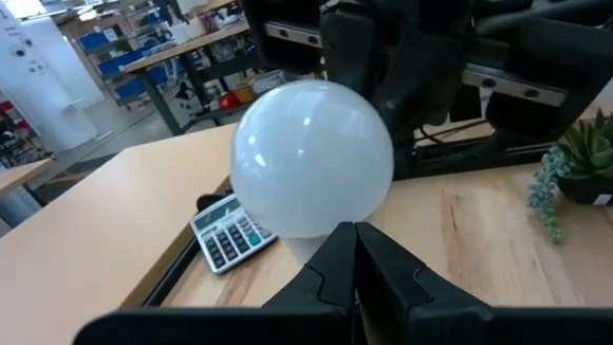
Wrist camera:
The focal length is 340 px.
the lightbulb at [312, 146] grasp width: 6.0 centimeters
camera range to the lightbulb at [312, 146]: 11.7 centimeters
